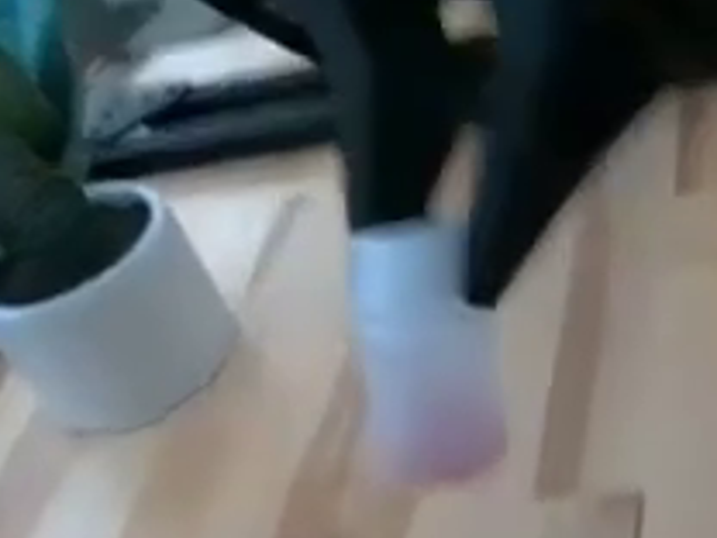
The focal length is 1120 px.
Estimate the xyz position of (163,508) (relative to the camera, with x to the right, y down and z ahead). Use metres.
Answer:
(-0.080, 0.100, 0.469)

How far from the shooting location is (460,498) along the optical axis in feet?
1.353

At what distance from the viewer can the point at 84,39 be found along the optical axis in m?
0.491

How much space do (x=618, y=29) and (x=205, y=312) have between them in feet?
1.046

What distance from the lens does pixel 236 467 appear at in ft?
1.550

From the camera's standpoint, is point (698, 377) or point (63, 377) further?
point (63, 377)

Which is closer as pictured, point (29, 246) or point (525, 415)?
point (525, 415)

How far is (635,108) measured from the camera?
0.871 ft

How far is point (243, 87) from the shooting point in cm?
72.9

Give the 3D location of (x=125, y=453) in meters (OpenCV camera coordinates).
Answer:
(-0.102, 0.083, 0.508)

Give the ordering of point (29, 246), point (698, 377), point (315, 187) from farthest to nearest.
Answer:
point (315, 187) > point (29, 246) > point (698, 377)

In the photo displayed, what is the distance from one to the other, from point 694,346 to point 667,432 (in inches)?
1.81

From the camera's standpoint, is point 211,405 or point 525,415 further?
point 211,405

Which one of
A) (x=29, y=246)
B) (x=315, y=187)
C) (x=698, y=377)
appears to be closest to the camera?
(x=698, y=377)

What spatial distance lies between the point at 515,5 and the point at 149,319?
298 mm

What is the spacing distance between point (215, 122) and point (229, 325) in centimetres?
19.7

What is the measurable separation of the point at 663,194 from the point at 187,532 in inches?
10.26

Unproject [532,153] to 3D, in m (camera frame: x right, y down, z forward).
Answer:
(0.039, -0.025, 0.252)

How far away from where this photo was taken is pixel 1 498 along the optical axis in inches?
20.19

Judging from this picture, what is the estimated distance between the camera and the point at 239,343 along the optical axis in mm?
543

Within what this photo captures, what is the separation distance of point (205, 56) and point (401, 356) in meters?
0.566

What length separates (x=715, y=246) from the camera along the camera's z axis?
1.548 feet

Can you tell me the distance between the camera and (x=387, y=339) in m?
0.263
